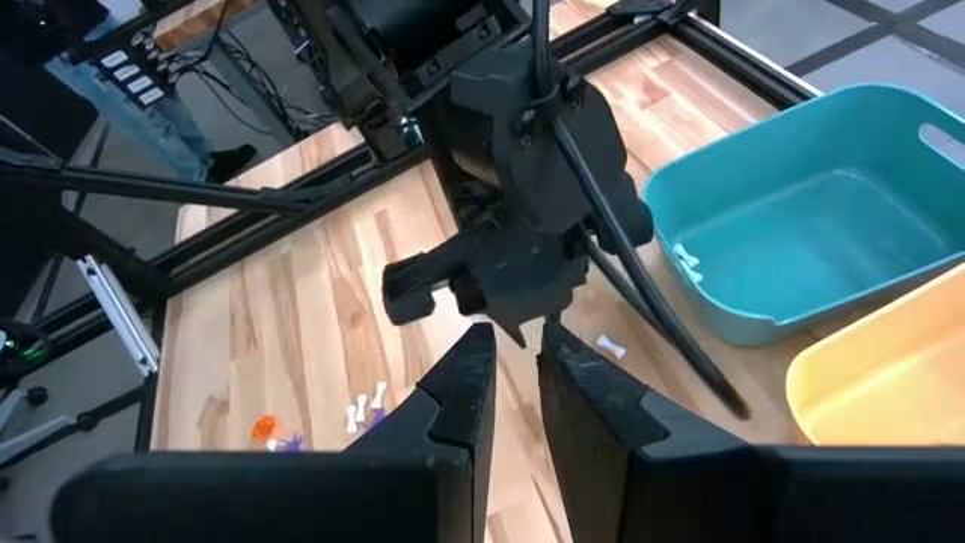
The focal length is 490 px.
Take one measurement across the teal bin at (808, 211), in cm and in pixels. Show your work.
True span ≈ 20.6 cm
Edge pixels: (674, 270), (949, 154)
Span in pixels = √((949 − 674)² + (270 − 154)²) = 298 px
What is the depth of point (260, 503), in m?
0.034
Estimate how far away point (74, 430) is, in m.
1.807
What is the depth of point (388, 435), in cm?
6.1
